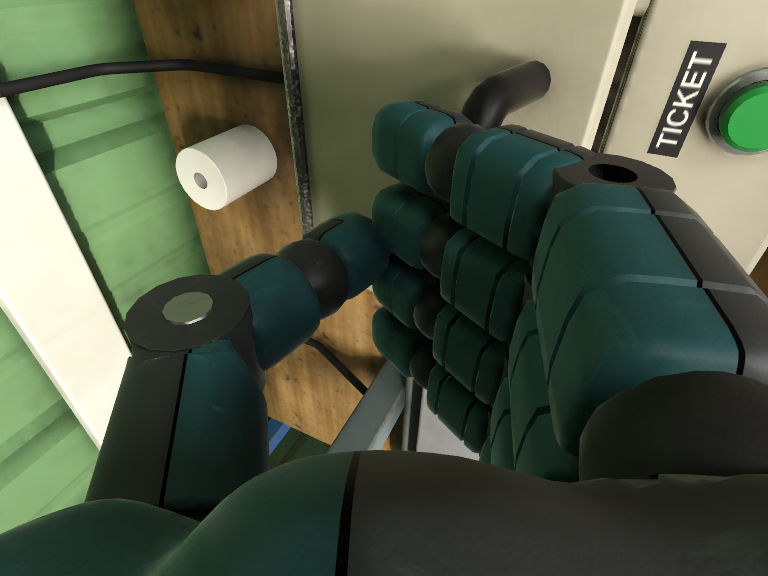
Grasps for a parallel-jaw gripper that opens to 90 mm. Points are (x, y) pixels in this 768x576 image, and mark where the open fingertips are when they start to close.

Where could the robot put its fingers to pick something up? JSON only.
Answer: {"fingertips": [[199, 128], [246, 206]]}

